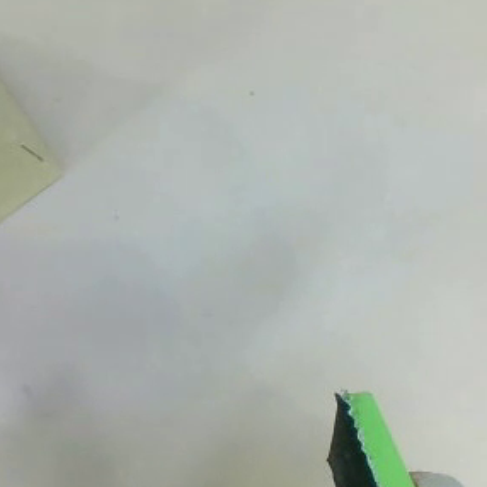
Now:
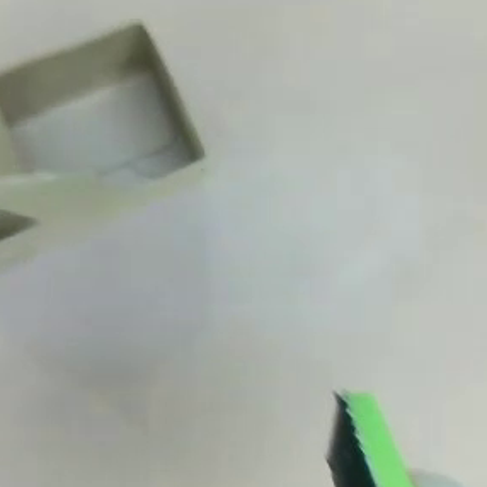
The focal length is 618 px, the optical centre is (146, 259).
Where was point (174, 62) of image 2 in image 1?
out of view
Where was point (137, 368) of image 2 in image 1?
[33, 481]
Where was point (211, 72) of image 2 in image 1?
[50, 14]
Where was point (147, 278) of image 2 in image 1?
[15, 342]
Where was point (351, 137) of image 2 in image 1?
[283, 47]
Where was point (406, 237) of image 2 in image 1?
[412, 181]
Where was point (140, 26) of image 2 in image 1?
out of view
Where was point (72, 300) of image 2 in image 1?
out of view
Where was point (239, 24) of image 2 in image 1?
out of view
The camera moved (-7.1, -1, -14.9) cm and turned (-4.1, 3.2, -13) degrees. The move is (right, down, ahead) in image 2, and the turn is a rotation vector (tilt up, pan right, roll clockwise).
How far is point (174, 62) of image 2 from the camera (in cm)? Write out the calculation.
Match in image 1: out of view, so can't triangulate
Estimated depth: about 39.2 cm
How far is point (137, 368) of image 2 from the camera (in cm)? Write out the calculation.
Match in image 1: (33, 481)
Lens distortion: too large to triangulate
Estimated depth: about 39.2 cm
